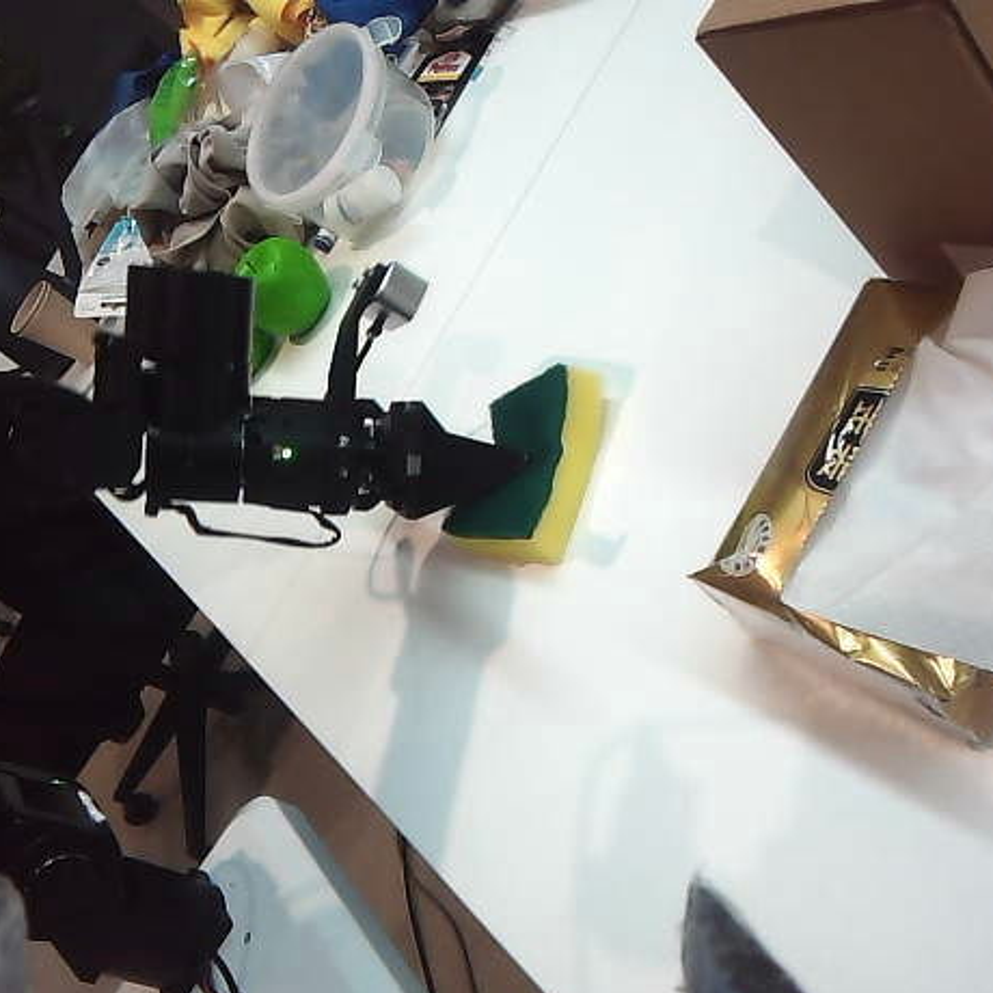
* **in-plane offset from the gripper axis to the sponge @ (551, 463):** 5.3cm to the right and 16.1cm down
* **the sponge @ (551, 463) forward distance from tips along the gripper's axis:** 38.7cm
